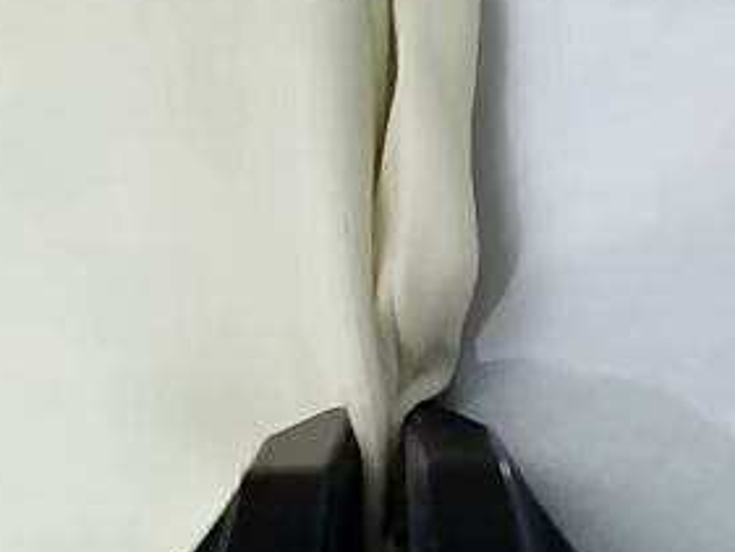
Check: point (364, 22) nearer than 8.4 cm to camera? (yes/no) no
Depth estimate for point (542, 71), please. 9.7 cm
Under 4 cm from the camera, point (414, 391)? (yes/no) no
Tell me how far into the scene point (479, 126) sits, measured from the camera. 10.1 cm
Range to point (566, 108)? 9.4 cm
